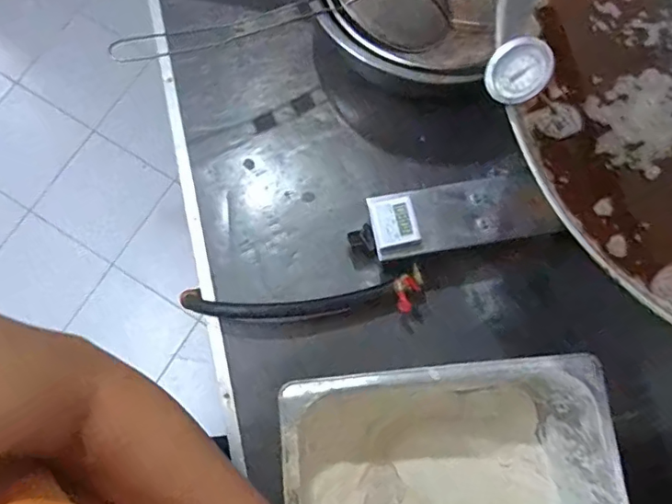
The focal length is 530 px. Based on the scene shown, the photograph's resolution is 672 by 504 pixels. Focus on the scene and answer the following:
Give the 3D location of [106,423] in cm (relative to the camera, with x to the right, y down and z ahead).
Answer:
(-14.8, 11.1, 34.4)

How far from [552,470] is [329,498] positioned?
10.25 inches

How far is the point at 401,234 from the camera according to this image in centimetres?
63.5

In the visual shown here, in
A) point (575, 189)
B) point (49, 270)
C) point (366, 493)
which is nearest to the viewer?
point (575, 189)

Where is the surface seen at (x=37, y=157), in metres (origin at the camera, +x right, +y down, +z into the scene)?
(-0.889, -0.280, 1.584)

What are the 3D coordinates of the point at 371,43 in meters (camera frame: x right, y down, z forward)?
(0.043, -0.251, 0.642)

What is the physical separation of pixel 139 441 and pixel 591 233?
0.405 metres

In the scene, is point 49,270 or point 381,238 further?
point 49,270

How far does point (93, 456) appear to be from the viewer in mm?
339

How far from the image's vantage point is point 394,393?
64.0 cm

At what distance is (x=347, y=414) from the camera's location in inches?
24.75

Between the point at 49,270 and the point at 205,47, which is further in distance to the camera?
the point at 49,270

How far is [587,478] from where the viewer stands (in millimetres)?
558

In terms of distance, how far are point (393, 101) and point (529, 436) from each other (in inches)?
18.52

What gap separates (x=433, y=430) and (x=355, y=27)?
1.642 ft

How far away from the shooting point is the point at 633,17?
1.731 feet

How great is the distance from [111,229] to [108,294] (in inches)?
7.44

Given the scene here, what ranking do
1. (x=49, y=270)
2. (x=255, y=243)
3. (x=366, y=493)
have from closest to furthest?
1. (x=366, y=493)
2. (x=255, y=243)
3. (x=49, y=270)

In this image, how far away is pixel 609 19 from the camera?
0.527m

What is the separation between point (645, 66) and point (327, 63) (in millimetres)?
402

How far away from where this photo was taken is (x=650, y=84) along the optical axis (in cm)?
51.2

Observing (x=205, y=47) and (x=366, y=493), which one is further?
(x=205, y=47)

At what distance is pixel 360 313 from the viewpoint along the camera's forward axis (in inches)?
27.30
